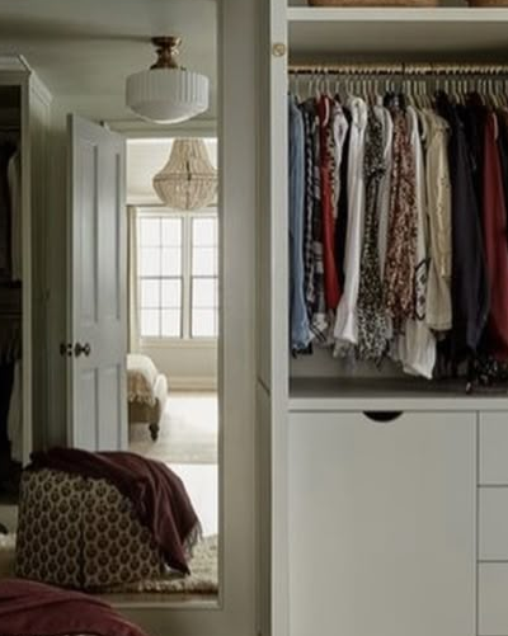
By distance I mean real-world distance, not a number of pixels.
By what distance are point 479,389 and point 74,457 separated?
4.45ft

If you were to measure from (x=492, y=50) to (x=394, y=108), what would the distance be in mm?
455

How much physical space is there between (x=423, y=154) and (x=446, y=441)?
749 millimetres

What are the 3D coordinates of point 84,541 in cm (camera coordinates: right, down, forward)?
(-54, 71, 404)

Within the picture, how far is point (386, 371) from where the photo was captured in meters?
3.94

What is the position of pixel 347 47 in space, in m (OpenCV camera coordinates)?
(0.26, -0.76, 3.68)

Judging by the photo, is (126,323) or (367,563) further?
(126,323)

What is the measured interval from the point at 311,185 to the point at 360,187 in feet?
0.41

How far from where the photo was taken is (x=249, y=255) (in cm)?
407

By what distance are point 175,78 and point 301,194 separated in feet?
3.22

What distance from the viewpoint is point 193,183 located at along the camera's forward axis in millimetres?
4096

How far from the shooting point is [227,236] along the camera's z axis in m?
4.06

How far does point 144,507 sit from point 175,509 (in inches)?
4.2

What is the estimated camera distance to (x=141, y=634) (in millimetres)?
2838

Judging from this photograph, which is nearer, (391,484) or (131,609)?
(391,484)

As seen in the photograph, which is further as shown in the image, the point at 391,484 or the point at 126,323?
the point at 126,323

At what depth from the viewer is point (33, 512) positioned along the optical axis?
161 inches

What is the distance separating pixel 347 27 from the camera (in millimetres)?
3410

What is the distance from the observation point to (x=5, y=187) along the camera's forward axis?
4223 mm

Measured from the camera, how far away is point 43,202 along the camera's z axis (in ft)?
13.9

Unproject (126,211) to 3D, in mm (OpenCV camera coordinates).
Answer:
(-410, -341, 4147)
